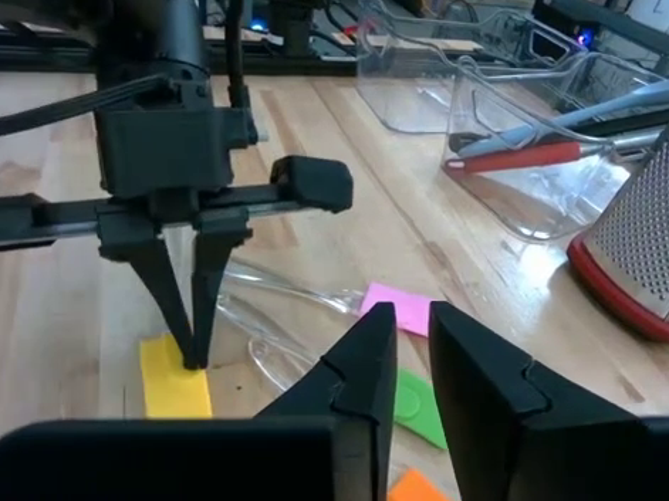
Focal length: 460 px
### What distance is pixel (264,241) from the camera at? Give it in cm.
It's 35.8 cm away.

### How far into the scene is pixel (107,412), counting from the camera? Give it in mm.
246 mm or so.

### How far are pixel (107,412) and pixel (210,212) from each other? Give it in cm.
Estimated: 11.6 cm.

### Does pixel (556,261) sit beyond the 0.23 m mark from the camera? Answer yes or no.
yes

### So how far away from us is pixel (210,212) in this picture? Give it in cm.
It's roughly 23.2 cm from the lens.

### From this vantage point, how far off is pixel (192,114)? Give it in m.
About 0.205 m from the camera.

